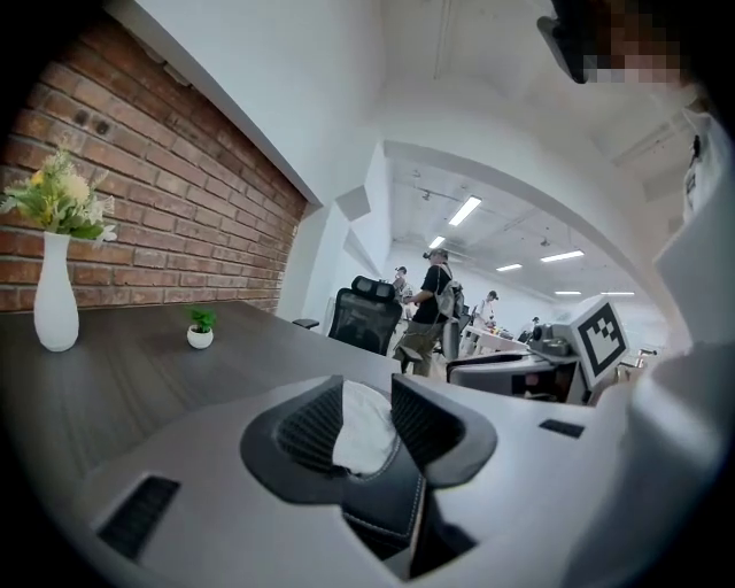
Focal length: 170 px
**Tell me how much more distant point 424,148 is than point 252,333.
[A] 35.9 cm
[B] 56.0 cm**
B

**Tell me the distance from the camera to point 393,254.
[A] 491.6 cm
[B] 794.2 cm**
A

**Compute the norm of the vector from point 252,333 to point 365,187.
[A] 58.5 cm
[B] 350.6 cm
[C] 106.3 cm
[D] 193.1 cm**
C

**Assess if point 365,187 is at a larger distance from the camera than point 485,326.
[A] No
[B] Yes**
A

**Straight-line distance, point 424,184 to point 393,254?
[A] 228.2 cm
[B] 138.4 cm
[C] 84.0 cm**
A

